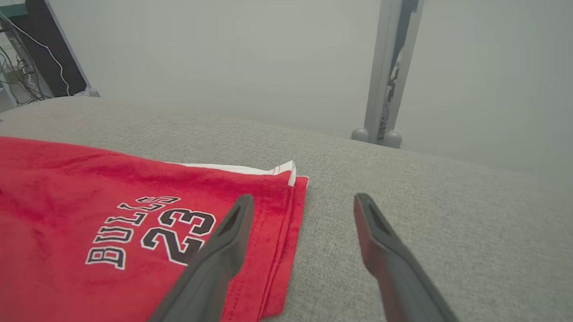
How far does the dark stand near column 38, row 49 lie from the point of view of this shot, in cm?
127.9 cm
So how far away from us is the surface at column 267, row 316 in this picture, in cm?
12.2 cm
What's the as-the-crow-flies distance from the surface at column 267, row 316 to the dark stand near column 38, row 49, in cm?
179.9 cm
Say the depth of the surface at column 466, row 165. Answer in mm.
244 mm
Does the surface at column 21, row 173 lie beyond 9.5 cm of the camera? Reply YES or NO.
YES
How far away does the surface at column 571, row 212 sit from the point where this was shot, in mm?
181 mm
